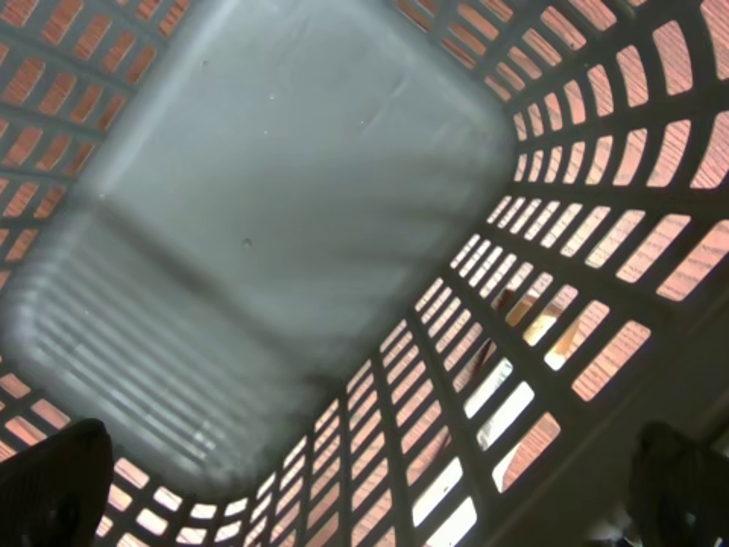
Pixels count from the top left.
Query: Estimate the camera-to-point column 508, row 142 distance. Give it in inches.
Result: 13.1
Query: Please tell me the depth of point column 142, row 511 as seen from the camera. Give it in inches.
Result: 13.2
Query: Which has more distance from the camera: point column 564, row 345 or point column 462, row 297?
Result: point column 462, row 297
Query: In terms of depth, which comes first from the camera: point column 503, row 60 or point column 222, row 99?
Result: point column 503, row 60
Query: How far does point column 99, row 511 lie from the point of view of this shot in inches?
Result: 3.6
